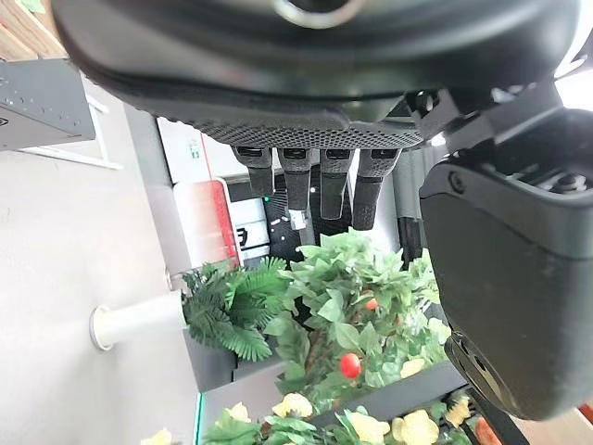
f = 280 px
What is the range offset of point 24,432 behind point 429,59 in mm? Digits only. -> 828
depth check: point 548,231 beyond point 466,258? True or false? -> false
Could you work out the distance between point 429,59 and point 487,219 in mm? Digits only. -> 36
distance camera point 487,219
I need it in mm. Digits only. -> 62
